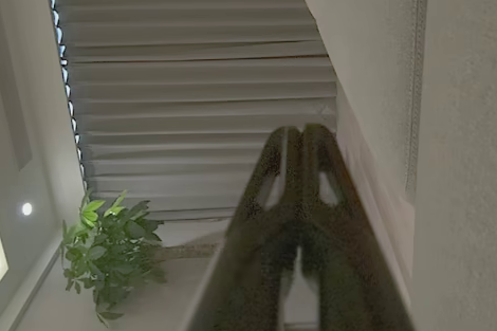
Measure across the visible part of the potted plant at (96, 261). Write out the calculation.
Physical size ≈ 58.1 cm
Endpoints: (63, 267), (156, 251)
Size in pixels = √((156 - 63)² + (267 - 251)²) = 94 px
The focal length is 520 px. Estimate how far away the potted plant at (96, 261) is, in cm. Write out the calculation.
Distance from the camera = focal length × physical size / size in pixels = 520 × 58.1 / 94 = 321.4 cm
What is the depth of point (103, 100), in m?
3.87
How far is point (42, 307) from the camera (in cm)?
333.7
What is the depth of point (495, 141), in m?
0.26
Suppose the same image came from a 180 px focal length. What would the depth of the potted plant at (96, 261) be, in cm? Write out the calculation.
Distance from the camera = focal length × physical size / size in pixels = 180 × 58.1 / 94 = 111.3 cm
